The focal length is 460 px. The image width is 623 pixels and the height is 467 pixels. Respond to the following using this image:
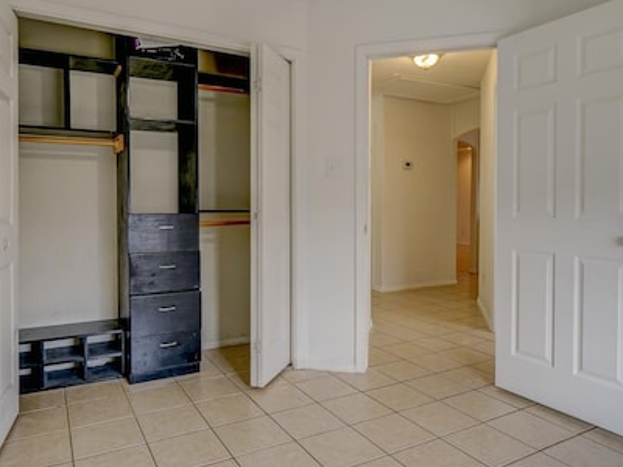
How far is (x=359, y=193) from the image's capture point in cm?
313

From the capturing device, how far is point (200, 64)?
133 inches

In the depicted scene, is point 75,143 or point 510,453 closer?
point 510,453

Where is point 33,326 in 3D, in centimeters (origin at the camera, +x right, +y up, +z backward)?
(-185, -61, -303)

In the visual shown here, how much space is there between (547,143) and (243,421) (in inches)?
88.8

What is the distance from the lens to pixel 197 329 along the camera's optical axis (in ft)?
10.3

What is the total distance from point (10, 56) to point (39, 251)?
4.33 ft

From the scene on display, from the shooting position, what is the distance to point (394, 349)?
3.75m

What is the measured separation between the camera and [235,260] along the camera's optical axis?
3.72m

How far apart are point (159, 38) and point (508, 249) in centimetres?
247

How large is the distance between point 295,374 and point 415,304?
8.50ft

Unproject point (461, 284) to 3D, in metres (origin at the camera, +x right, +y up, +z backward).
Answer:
(2.19, -0.73, -6.82)

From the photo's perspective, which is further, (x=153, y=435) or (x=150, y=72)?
(x=150, y=72)

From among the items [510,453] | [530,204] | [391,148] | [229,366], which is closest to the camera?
[510,453]

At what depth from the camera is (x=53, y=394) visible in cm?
279

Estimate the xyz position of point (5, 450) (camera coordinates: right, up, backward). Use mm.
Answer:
(-1434, -1014, -2147)

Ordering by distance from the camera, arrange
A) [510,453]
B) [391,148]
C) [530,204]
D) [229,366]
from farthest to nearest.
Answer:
[391,148], [229,366], [530,204], [510,453]

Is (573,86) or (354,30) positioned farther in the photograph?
(354,30)

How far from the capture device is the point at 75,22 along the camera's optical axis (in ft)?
8.04

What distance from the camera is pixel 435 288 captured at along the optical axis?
639 centimetres

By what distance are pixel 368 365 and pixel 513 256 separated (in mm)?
1272

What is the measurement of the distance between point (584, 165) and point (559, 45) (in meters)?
0.67

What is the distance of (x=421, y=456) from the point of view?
2.17 metres
